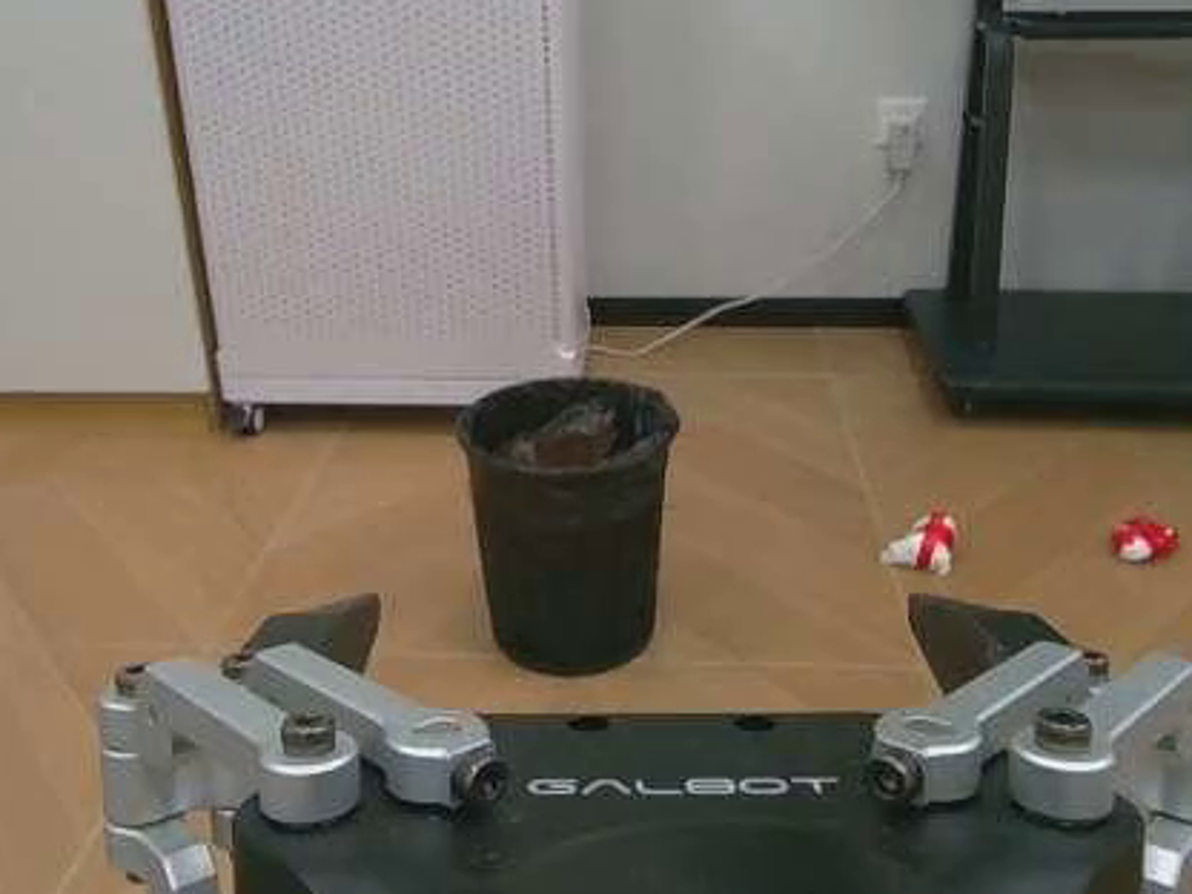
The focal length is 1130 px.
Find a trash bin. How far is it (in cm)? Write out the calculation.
Location: (571, 522)
Edges: (567, 376), (567, 674)
Size in the image = 674 - 376 = 298 px
Physical size ≈ 32.6 cm
Distance = focal length × physical size / size in the image = 1130 × 32.6 / 298 = 123.6 cm
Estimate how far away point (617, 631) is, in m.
1.222
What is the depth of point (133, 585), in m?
1.442
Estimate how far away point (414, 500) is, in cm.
162.1
